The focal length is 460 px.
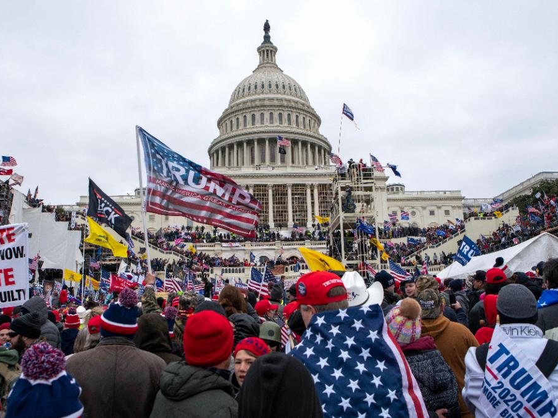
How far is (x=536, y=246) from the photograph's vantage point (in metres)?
14.1

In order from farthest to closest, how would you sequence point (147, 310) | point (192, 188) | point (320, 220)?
1. point (320, 220)
2. point (192, 188)
3. point (147, 310)

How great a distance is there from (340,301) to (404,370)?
24.6 inches

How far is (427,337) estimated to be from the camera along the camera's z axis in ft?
12.1

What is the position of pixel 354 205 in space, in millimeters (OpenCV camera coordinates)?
(5472, -222, 33492)

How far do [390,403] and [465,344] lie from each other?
158cm

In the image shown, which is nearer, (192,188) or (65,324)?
(65,324)

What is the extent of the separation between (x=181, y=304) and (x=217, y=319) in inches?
121

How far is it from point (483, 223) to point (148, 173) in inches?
1651

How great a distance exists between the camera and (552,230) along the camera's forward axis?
92.0ft

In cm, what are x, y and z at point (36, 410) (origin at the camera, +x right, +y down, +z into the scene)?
(-118, 98, 226)

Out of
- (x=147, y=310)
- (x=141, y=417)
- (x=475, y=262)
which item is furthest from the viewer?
(x=475, y=262)

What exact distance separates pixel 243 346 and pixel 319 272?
2.91 ft

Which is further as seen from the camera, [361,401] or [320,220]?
[320,220]

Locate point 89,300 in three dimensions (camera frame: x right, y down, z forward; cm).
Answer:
(-475, 229, 1158)

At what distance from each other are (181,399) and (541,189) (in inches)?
2533

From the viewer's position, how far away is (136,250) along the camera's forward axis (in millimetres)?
45957

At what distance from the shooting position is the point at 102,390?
348 centimetres

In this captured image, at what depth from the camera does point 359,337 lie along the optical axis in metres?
3.01

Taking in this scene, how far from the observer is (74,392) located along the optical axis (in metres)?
2.41

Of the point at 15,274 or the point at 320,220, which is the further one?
the point at 320,220

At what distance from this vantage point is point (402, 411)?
9.43 feet

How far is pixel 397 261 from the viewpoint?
4158 cm
